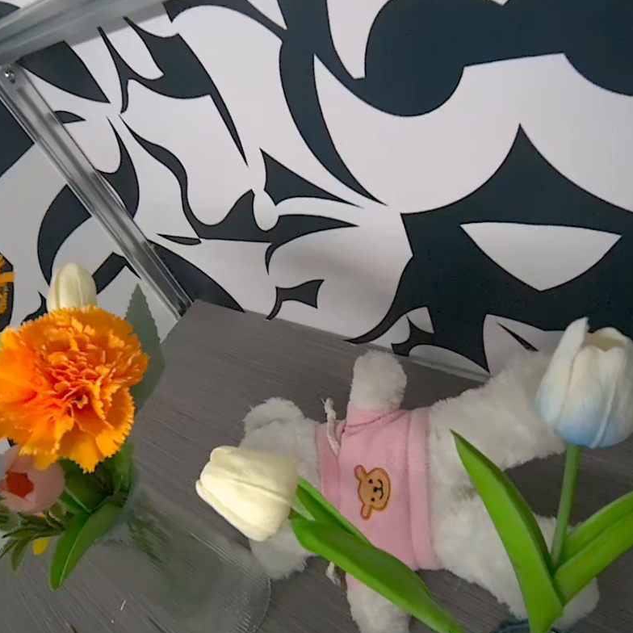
Ignore everything else; how wide is the cream tulip at 244,484?
a) 0.02 meters
b) 0.01 meters
c) 0.09 meters
d) 0.04 meters
=> d
Is it the orange marigold at 66,367 or the teddy that's closer to the camera?
a) the orange marigold
b) the teddy
=> a
